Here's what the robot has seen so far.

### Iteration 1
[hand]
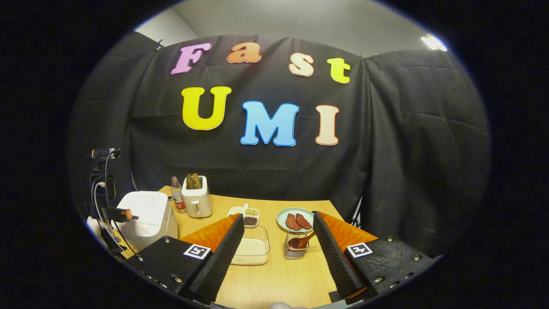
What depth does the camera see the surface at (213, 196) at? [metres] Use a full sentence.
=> The camera's distance to the surface at (213, 196) comes out to 0.777 meters.

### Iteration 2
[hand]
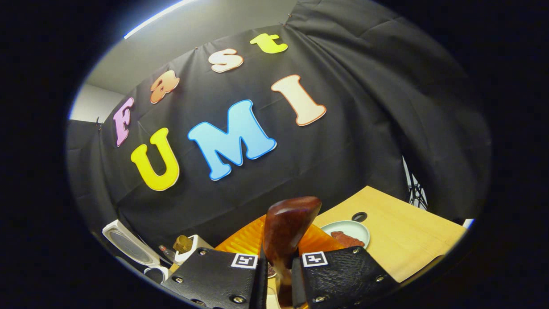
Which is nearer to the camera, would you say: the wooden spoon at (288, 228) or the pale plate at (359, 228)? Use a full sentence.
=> Of the pale plate at (359, 228) and the wooden spoon at (288, 228), the one nearer the lens is the wooden spoon.
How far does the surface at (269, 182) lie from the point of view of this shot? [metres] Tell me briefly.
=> The surface at (269, 182) is at a depth of 0.612 meters.
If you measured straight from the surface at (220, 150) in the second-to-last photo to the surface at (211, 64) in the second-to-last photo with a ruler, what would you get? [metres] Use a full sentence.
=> The distance separating the surface at (220, 150) in the second-to-last photo and the surface at (211, 64) in the second-to-last photo is roughly 0.638 meters.
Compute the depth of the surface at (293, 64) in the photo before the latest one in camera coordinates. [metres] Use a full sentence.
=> The distance between the lens and the surface at (293, 64) in the photo before the latest one is 0.794 meters.
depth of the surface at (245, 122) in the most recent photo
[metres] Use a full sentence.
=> The surface at (245, 122) in the most recent photo lies at roughly 0.622 meters from the camera.
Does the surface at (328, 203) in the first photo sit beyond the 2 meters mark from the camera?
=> no
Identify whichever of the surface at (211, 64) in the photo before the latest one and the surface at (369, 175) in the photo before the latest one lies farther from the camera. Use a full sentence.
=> Of the surface at (211, 64) in the photo before the latest one and the surface at (369, 175) in the photo before the latest one, the more distant from the viewpoint is the surface at (369, 175) in the photo before the latest one.
